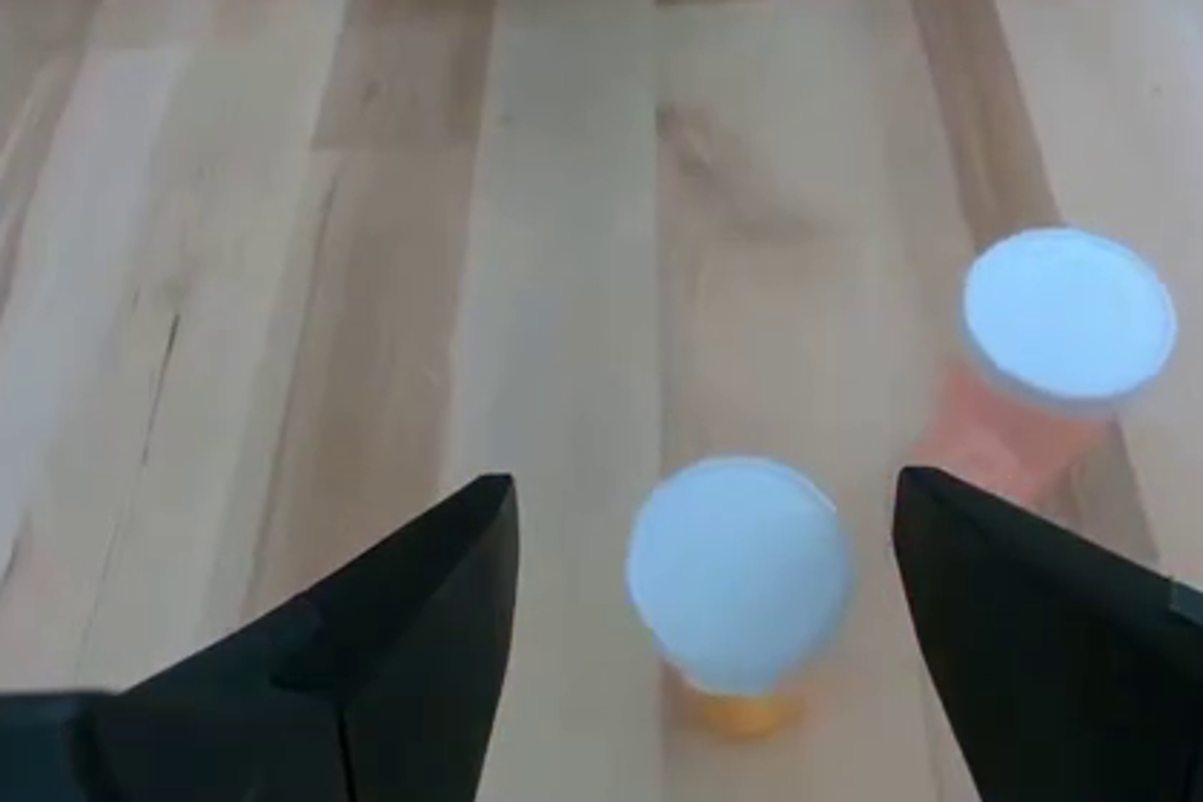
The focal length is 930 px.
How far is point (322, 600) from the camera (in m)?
0.073
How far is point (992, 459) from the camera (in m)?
0.143
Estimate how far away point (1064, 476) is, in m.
0.169
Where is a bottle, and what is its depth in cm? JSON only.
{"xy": [1069, 302], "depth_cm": 11.9}
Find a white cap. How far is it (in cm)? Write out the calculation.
Location: (737, 557)
Opposite edges: (667, 483), (810, 654)
Span in the image = sqrt((810 - 667)**2 + (654 - 483)**2) = 223 px
True span ~ 2.5 cm
Depth = focal length * true span / span in the image = 930 * 2.5 / 223 = 10.4 cm
